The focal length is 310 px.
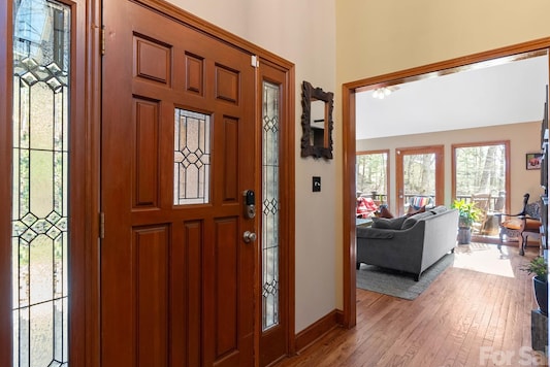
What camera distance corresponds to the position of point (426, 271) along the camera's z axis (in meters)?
4.39

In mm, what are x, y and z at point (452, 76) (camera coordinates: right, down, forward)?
(2908, -1757, 5371)

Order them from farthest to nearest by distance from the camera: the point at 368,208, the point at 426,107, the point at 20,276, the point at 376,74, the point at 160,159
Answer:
the point at 368,208
the point at 426,107
the point at 376,74
the point at 160,159
the point at 20,276

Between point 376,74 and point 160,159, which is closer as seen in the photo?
point 160,159

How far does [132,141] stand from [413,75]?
2.04 metres

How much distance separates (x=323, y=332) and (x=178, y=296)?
150cm

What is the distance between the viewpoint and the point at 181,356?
4.92ft

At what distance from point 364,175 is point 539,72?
4537mm

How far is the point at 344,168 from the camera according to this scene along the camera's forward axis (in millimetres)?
2676

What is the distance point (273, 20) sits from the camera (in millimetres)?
2095

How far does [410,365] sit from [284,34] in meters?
2.41

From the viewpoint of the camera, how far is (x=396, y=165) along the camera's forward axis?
8.22 meters

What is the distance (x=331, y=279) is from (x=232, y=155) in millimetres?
1498

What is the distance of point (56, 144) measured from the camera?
1128 millimetres

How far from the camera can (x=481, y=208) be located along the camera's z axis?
701 cm

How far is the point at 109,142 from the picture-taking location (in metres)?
1.23

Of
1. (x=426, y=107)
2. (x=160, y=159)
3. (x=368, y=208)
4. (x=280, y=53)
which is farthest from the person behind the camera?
(x=368, y=208)

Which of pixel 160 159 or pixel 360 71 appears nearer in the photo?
pixel 160 159

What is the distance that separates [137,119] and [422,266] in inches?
151

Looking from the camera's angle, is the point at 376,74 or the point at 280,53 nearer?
the point at 280,53

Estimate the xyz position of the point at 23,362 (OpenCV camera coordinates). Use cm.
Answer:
(-90, 64, 106)

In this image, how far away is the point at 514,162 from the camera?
6.65 m

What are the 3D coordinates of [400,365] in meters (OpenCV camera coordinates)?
(0.84, 1.23, 2.15)
